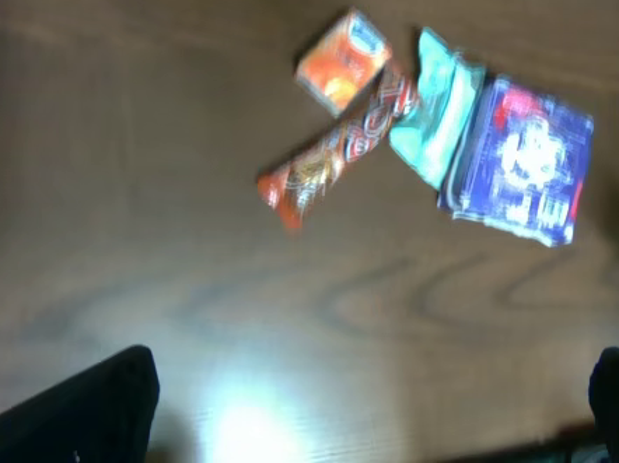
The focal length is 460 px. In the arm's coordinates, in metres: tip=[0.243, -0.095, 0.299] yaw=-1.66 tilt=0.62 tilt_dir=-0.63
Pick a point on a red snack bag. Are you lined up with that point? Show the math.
Red snack bag: pixel (293, 185)
Where the gripper would land if lowered vertically: (244, 271)
Offset right in the picture ≈ 0.037 m
Offset up in the picture ≈ 0.073 m
Picture right, in the arm's axes = (cos(yaw), sin(yaw)) = (cos(-1.66), sin(-1.66)) = (-0.089, -0.996)
Picture up, in the arm's axes = (-sin(yaw), cos(yaw)) = (0.996, -0.089)
Move = offset right × picture right + offset up × picture up = 0.037 × (-0.089, -0.996) + 0.073 × (0.996, -0.089) = (0.069, -0.043) m
Goal = tip + move = (0.243, -0.095) + (0.069, -0.043) = (0.312, -0.138) m
Distance to move = √(0.069² + (-0.043)²) = 0.081 m
Lined up (within 0.02 m)? 0.081 ≥ 0.02, so no
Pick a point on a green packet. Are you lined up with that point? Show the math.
Green packet: pixel (423, 136)
Where the gripper would land if lowered vertically: (244, 271)
Offset right in the picture ≈ 0.150 m
Offset up in the picture ≈ 0.121 m
Picture right, in the arm's axes = (cos(yaw), sin(yaw)) = (cos(-1.66), sin(-1.66)) = (-0.089, -0.996)
Picture up, in the arm's axes = (-sin(yaw), cos(yaw)) = (0.996, -0.089)
Move = offset right × picture right + offset up × picture up = 0.150 × (-0.089, -0.996) + 0.121 × (0.996, -0.089) = (0.107, -0.160) m
Goal = tip + move = (0.243, -0.095) + (0.107, -0.160) = (0.350, -0.255) m
Distance to move = √(0.107² + (-0.160)²) = 0.192 m
Lined up (within 0.02 m)? 0.192 ≥ 0.02, so no
